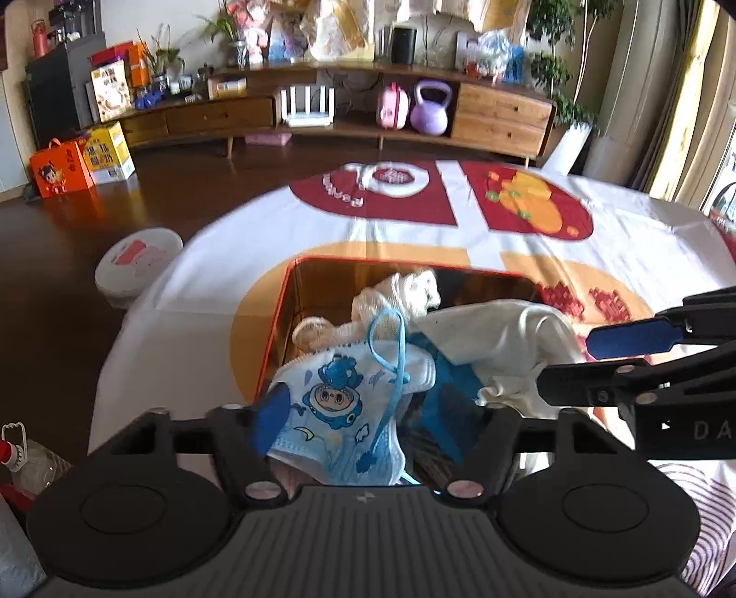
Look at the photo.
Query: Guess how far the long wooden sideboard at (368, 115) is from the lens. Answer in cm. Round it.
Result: Estimated at 161 cm.
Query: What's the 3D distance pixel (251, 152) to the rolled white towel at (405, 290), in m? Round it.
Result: Roughly 1.73 m.
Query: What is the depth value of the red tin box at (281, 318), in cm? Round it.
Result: 21 cm or so.
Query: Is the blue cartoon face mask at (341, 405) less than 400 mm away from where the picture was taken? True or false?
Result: true
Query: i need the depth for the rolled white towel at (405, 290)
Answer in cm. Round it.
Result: I'd estimate 23 cm.
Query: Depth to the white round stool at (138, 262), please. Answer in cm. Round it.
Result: Roughly 76 cm from the viewpoint.
